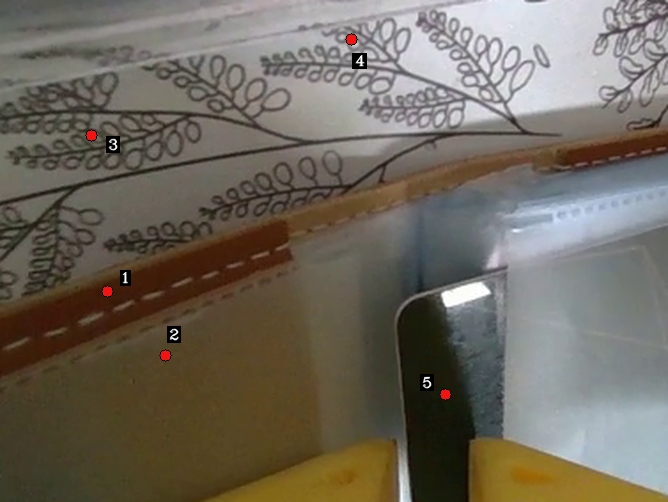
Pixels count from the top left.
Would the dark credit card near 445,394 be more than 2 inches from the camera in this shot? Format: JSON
{"estimate": true}
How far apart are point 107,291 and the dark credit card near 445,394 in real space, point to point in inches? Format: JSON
{"estimate_in": 1.8}
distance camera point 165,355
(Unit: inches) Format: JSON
{"estimate_in": 3.1}
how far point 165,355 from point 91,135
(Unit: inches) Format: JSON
{"estimate_in": 1.0}
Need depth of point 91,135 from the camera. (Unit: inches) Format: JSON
{"estimate_in": 3.0}
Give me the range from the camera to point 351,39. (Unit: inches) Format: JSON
{"estimate_in": 3.2}
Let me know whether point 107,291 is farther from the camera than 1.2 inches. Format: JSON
{"estimate": true}
